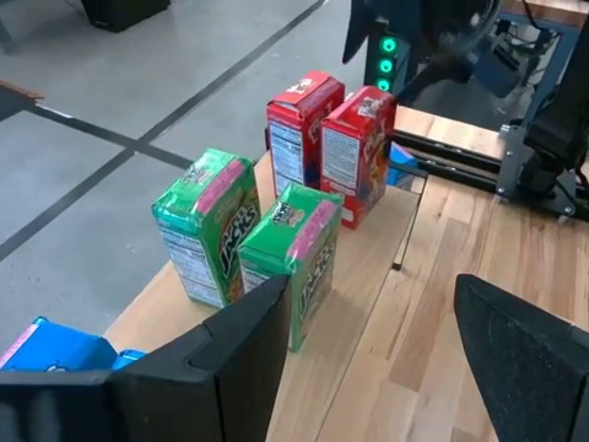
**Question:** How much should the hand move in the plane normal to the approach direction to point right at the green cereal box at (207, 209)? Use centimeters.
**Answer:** Left: 10.1 cm, then down: 2.7 cm

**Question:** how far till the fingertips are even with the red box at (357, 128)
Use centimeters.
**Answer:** 24.2 cm

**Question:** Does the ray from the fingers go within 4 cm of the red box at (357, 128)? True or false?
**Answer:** True

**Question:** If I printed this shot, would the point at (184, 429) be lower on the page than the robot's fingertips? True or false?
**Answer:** True

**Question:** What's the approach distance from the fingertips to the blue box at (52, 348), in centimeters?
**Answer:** 6.4 cm

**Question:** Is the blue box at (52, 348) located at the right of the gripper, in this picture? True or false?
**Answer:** False

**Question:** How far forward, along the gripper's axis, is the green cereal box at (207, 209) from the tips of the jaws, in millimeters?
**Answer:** 159 mm

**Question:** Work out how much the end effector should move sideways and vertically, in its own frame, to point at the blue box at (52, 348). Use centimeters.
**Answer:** Left: 15.3 cm, then down: 6.8 cm

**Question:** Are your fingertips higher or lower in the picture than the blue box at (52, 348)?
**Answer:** Higher

